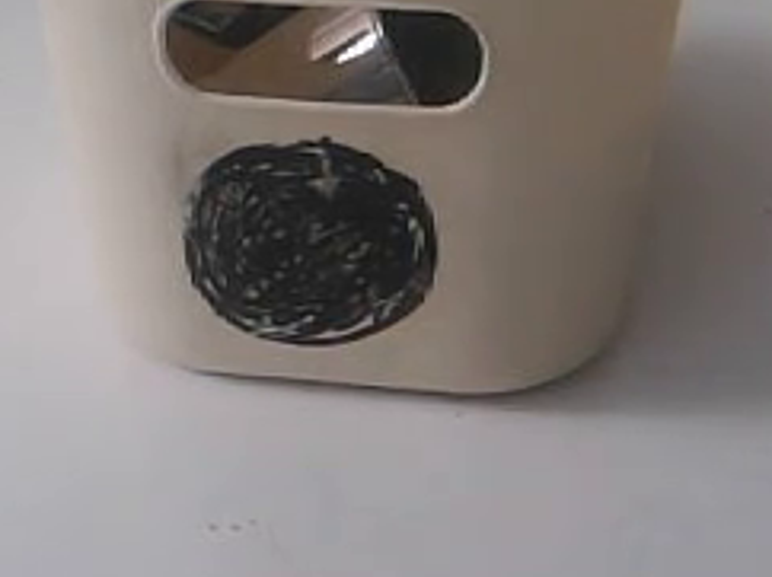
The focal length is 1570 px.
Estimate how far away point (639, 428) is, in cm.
42.7
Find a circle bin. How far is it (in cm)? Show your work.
Position in the image: (448, 243)
Opposite edges: (49, 35), (671, 35)
Size in pixels = 671 - 49 = 622 px
True size ≈ 15.4 cm
Depth = focal length · true size / size in pixels = 1570 · 15.4 / 622 = 38.9 cm
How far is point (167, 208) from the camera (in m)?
0.409
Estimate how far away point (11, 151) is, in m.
0.576
